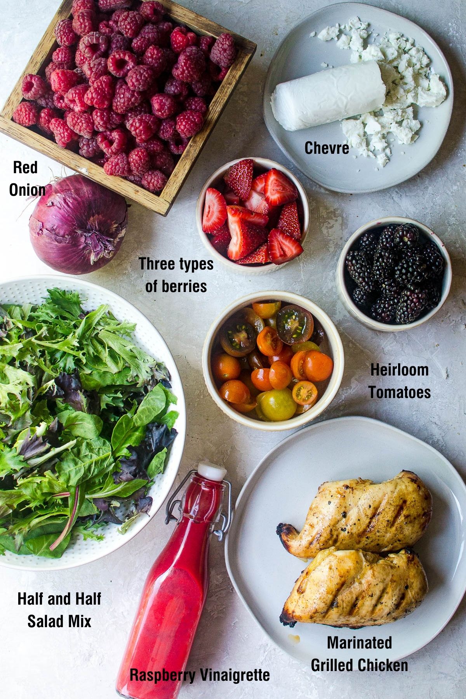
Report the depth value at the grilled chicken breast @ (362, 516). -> 0.600 metres
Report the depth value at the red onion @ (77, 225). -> 0.601 metres
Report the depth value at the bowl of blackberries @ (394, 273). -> 0.602 metres
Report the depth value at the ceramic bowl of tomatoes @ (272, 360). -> 0.636 metres
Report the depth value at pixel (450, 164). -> 0.676 metres
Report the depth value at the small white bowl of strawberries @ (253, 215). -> 0.618 metres
